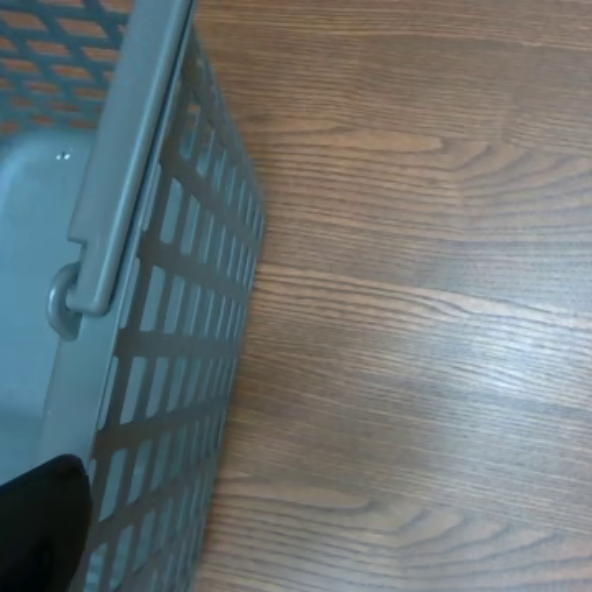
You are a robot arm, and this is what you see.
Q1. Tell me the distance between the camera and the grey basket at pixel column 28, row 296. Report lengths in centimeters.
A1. 43.4

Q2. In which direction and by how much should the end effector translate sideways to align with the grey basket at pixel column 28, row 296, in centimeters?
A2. 27.2 left

